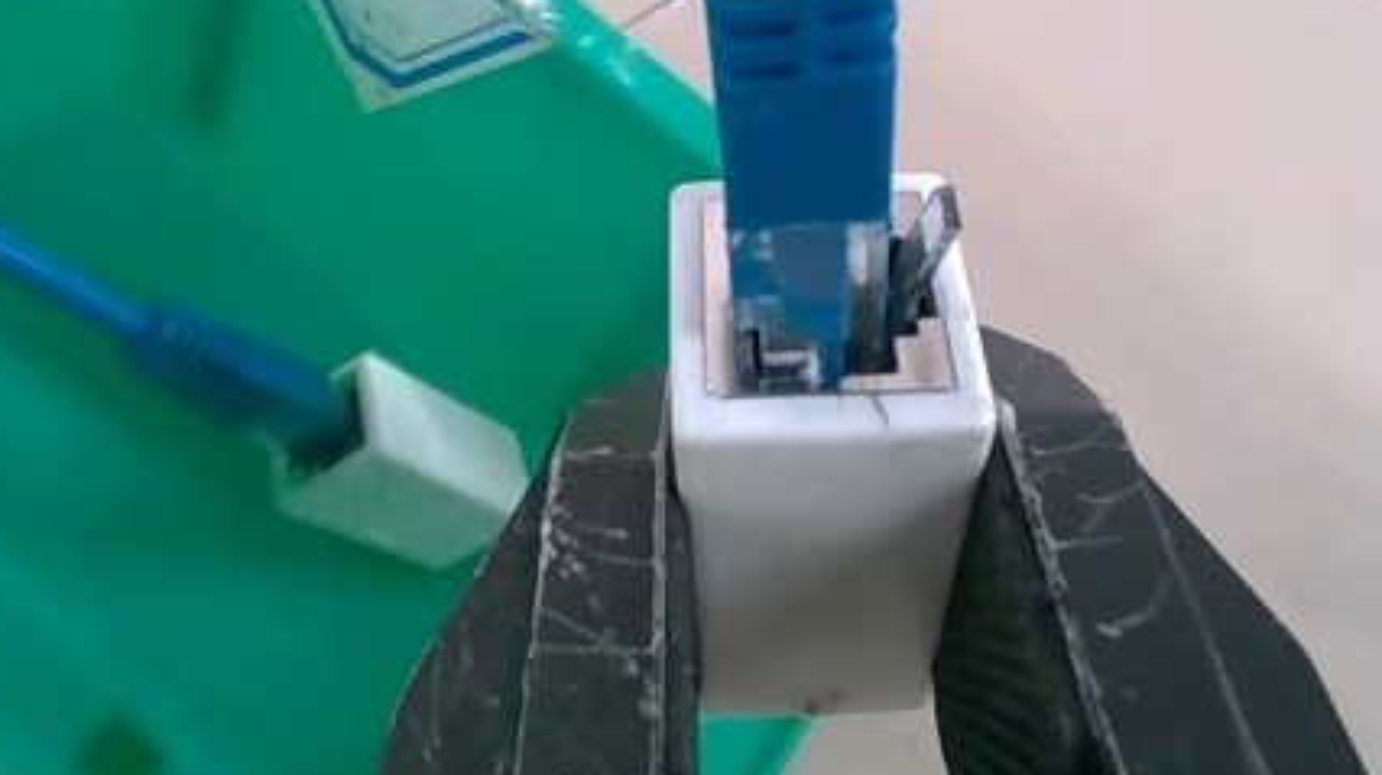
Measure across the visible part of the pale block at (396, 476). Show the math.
Actual span: about 2.5 cm
Endpoints: (359, 544), (442, 394)
Span in the image = sqrt((442 - 359)^2 + (544 - 394)^2) = 171 px
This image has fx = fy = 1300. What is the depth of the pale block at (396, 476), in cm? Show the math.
Depth = focal length * actual span / span in the image = 1300 * 2.5 / 171 = 19.0 cm
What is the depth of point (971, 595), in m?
0.075
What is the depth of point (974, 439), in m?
0.074
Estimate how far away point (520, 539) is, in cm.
7.1
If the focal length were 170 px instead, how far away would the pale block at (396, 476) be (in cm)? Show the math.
Depth = focal length * actual span / span in the image = 170 * 2.5 / 171 = 2.5 cm
